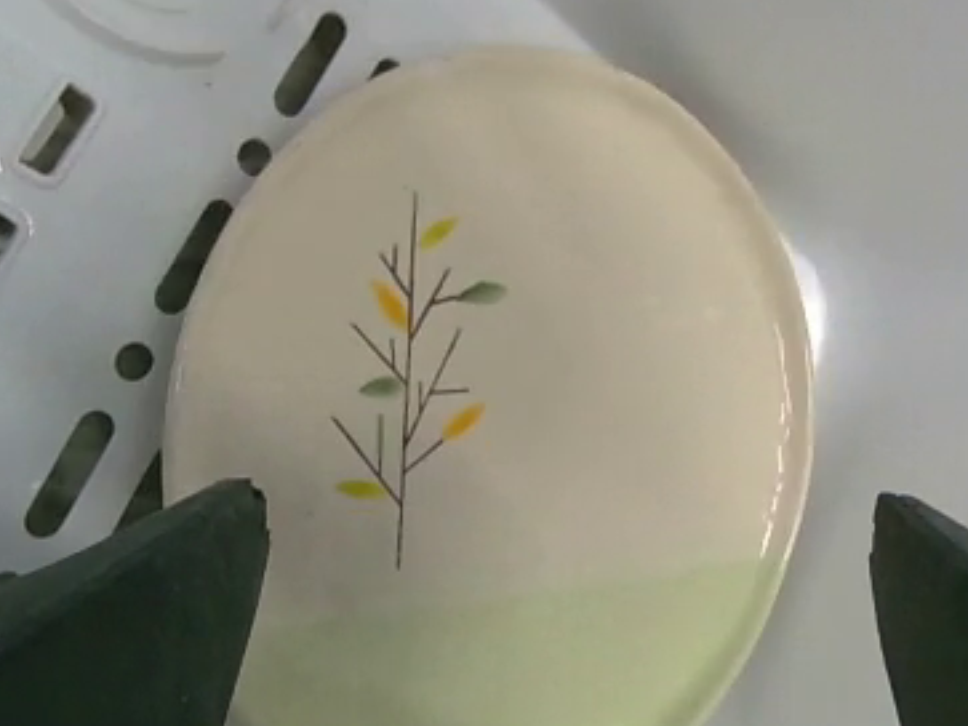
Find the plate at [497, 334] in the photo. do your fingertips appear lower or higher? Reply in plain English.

In the photo, the fingertips appear lower than the plate at [497, 334].

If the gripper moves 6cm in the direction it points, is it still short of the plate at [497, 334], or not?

Yes.

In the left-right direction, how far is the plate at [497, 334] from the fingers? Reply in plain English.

Measured left/right from the fingertips, the plate at [497, 334] sits 0.027m to the left.

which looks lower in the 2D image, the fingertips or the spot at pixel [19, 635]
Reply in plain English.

In the 2D image, the spot at pixel [19, 635] appears lower than the fingertips.

